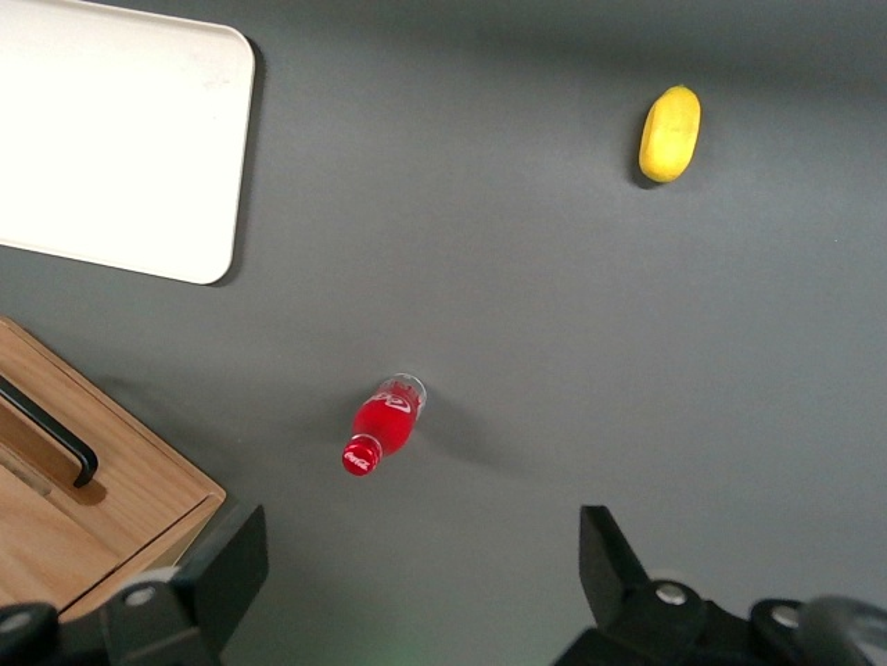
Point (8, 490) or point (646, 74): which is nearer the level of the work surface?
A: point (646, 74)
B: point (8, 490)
A
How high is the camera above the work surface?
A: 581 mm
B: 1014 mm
A
